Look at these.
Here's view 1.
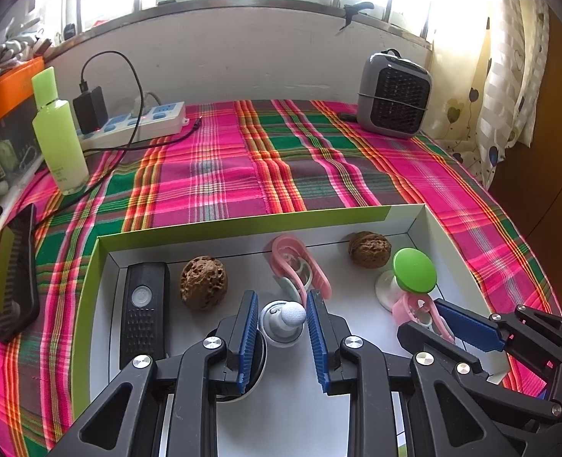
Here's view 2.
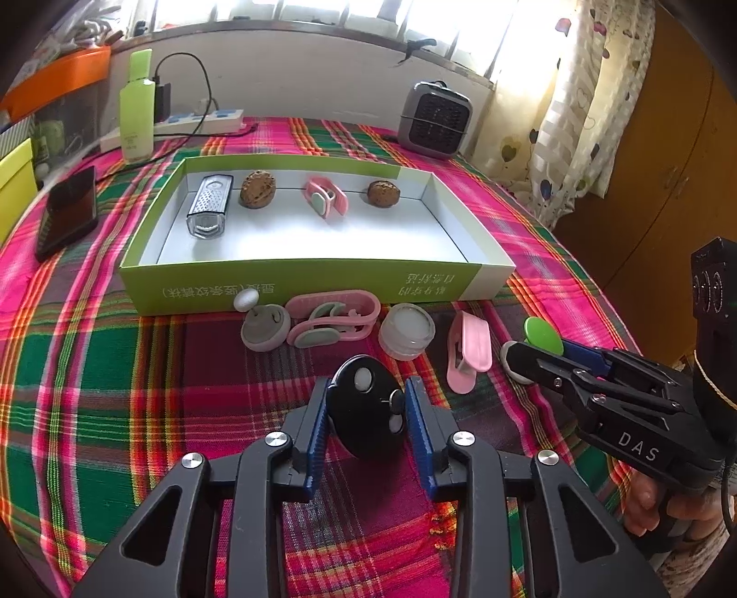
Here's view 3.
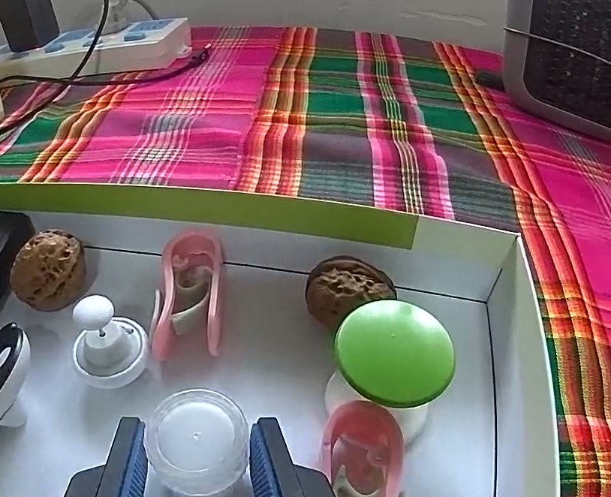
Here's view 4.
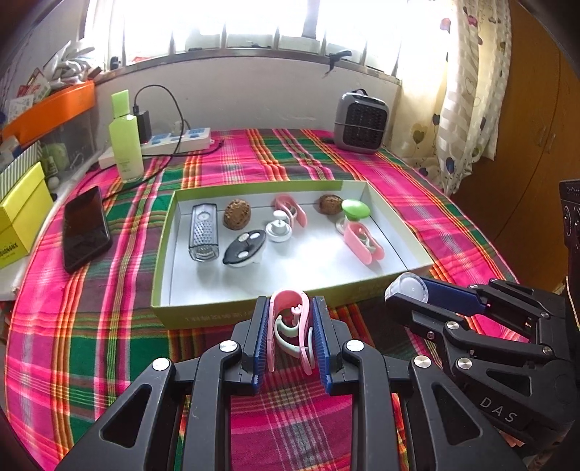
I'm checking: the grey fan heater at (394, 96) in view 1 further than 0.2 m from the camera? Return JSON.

{"result": true}

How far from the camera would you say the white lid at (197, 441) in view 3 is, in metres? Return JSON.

{"result_m": 0.106}

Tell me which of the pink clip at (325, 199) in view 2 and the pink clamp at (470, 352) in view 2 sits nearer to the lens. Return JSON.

{"result": "pink clamp"}

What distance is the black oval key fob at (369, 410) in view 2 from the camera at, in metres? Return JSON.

{"result_m": 0.105}

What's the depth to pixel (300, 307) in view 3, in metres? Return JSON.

{"result_m": 0.164}

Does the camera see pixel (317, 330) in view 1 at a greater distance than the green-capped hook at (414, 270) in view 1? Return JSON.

{"result": false}

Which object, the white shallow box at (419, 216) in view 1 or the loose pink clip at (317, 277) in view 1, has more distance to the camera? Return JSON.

{"result": "white shallow box"}

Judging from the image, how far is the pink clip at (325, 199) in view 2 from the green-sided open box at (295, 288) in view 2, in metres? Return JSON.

{"result_m": 0.103}

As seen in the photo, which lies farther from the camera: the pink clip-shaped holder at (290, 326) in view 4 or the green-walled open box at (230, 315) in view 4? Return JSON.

{"result": "green-walled open box"}

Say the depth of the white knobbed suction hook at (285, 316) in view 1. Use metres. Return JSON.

{"result_m": 0.102}

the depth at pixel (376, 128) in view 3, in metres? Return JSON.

{"result_m": 0.268}

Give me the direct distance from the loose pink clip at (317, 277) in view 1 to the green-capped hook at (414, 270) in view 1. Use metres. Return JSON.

{"result_m": 0.060}

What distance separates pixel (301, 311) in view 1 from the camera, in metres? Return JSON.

{"result_m": 0.102}

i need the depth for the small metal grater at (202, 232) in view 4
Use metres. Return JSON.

{"result_m": 0.193}

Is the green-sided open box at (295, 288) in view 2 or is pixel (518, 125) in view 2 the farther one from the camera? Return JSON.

{"result": "pixel (518, 125) in view 2"}

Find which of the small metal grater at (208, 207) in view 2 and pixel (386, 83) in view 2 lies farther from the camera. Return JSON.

{"result": "pixel (386, 83) in view 2"}

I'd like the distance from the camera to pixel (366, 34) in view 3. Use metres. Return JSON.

{"result_m": 0.419}

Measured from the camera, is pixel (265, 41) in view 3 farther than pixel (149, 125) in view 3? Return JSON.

{"result": true}

